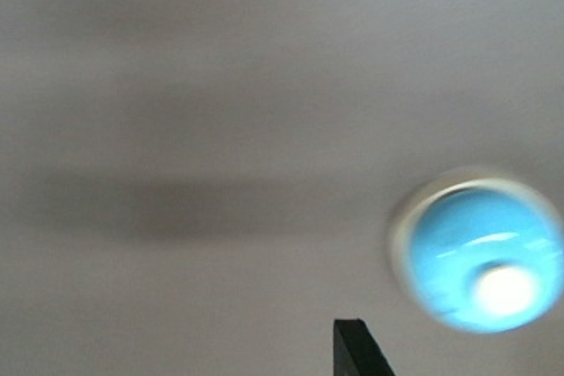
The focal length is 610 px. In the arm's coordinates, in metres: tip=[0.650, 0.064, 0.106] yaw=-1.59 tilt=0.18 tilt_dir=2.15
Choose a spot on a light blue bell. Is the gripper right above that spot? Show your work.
Light blue bell: at (482, 248)
Spot straight below the gripper: (205, 192)
Gap right in the picture ≈ 0.108 m
Gap up in the picture ≈ -0.007 m
Picture right, in the arm's axes = (cos(yaw), sin(yaw)) = (cos(-1.59), sin(-1.59)) = (-0.019, -1.000)
Picture up, in the arm's axes = (-sin(yaw), cos(yaw)) = (1.000, -0.019)
Move = gap right × picture right + gap up × picture up = 0.108 × (-0.019, -1.000) + (-0.007) × (1.000, -0.019) = (-0.009, -0.108) m
Target = tip + move = (0.650, 0.064) + (-0.009, -0.108) = (0.641, -0.044) m
Length of the move = √((-0.009)² + (-0.108)²) = 0.108 m
Lined up (within 0.02 m)? 0.108 ≥ 0.02, so no
